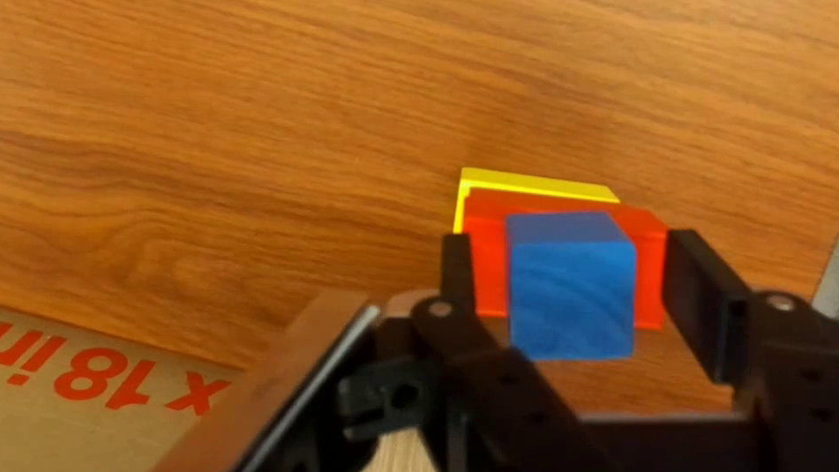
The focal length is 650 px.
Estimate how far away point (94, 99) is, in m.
0.275
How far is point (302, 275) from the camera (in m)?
0.291
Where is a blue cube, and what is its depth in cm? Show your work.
Pixel: (571, 253)
Endpoints: (508, 288), (634, 284)
Size in the image = √((634 − 508)² + (288 − 284)²) = 126 px
Physical size ≈ 3.0 cm
Distance = focal length × physical size / size in the image = 650 × 3.0 / 126 = 15.5 cm
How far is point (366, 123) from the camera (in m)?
0.273
